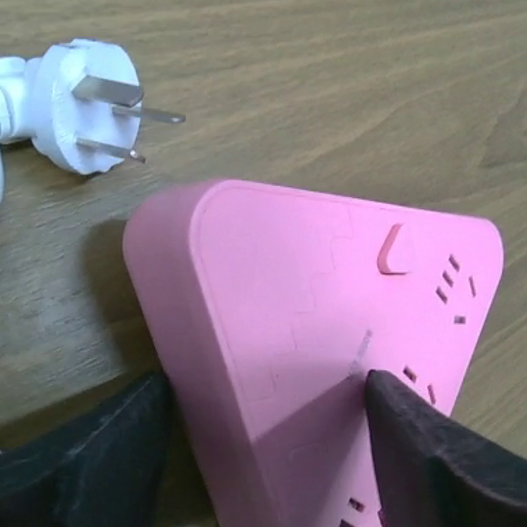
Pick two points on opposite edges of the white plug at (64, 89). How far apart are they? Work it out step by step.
Actual size ≈ 2.7 cm
Edges: (64, 45), (64, 168)
Size in the image = 168 − 45 = 123 px
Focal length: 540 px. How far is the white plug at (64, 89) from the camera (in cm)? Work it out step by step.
Distance = focal length × actual size / size in the image = 540 × 2.7 / 123 = 11.9 cm
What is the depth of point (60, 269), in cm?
14.2
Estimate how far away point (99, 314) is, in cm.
14.6
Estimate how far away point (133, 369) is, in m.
0.151
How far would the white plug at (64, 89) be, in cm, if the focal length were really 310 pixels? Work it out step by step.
Distance = focal length × actual size / size in the image = 310 × 2.7 / 123 = 6.8 cm
